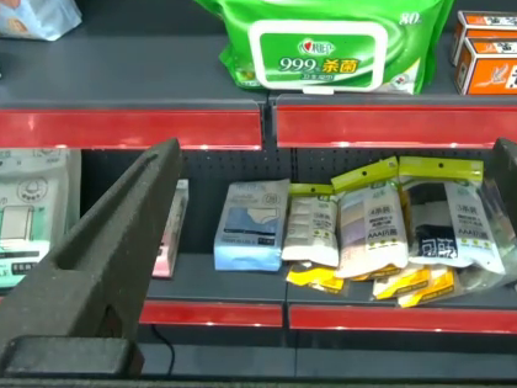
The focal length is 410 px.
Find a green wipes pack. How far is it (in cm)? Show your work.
Position in the image: (335, 28)
Endpoints: (228, 34), (442, 26)
Span in pixels = √((442 - 228)² + (34 - 26)²) = 214 px
Real span ≈ 17.6 cm
Distance = focal length × real span / span in pixels = 410 × 17.6 / 214 = 33.7 cm
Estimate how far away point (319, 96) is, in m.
0.374
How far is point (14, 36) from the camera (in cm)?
48.9
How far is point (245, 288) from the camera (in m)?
0.705
